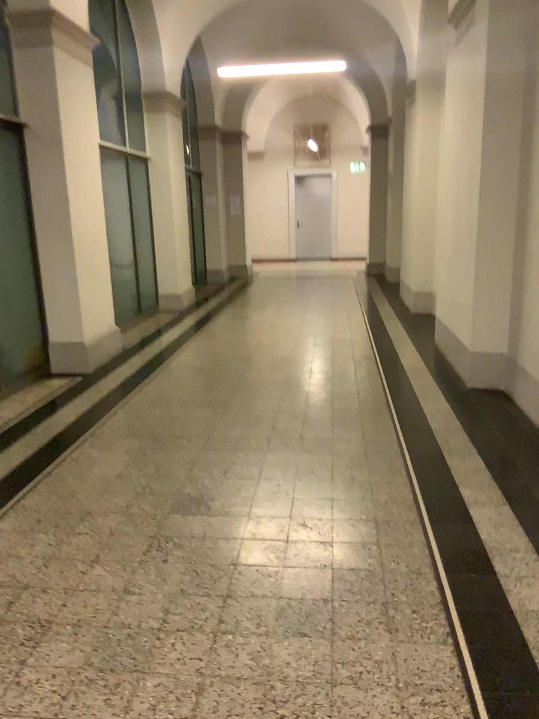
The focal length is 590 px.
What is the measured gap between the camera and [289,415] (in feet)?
13.7

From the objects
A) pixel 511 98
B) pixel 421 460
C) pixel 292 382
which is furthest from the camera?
pixel 292 382

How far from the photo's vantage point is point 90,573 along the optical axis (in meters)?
2.43

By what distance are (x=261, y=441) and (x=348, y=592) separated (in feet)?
5.17

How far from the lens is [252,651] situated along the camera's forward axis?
1968 millimetres

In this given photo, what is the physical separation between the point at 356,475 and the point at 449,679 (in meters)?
1.46

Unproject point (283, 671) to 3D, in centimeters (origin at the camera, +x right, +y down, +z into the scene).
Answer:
(5, 101, 188)

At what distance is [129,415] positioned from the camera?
4.28 meters

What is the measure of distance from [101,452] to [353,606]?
79.3 inches

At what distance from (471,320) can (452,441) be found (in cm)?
145

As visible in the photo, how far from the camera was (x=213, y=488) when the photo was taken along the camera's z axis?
3.13 meters

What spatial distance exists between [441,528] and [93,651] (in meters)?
1.54

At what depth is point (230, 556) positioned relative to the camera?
2521mm

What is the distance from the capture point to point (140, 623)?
6.97 ft

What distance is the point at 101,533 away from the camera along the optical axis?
8.92 feet

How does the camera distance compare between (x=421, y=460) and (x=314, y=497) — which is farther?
(x=421, y=460)

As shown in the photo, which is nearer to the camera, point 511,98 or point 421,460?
point 421,460

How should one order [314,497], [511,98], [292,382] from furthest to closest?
[292,382] > [511,98] > [314,497]

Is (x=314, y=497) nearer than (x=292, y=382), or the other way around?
(x=314, y=497)

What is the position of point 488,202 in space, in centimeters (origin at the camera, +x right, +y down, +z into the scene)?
(167, -113, 450)

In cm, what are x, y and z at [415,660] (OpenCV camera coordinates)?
(47, 99, 191)

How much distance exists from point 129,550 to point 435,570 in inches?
50.6

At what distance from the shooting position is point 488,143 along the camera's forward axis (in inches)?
172
